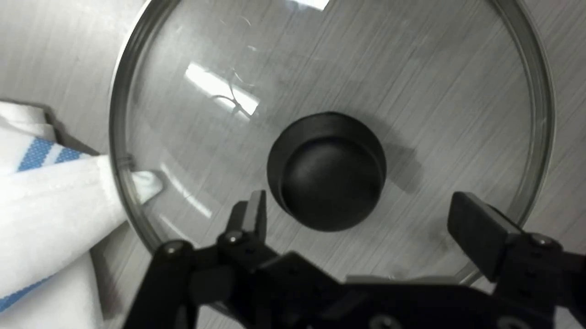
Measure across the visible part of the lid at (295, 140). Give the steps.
Physical size: about 24.7 cm
Endpoints: (111, 140), (550, 140)
Size in pixels = 550 - 111 = 439 px
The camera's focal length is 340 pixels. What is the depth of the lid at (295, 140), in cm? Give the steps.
Distance = focal length * physical size / size in pixels = 340 * 24.7 / 439 = 19.1 cm
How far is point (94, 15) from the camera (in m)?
0.18
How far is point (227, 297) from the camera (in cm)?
11.5
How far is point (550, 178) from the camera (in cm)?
19.6
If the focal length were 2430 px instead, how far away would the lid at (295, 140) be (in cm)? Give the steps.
Distance = focal length * physical size / size in pixels = 2430 * 24.7 / 439 = 136.7 cm
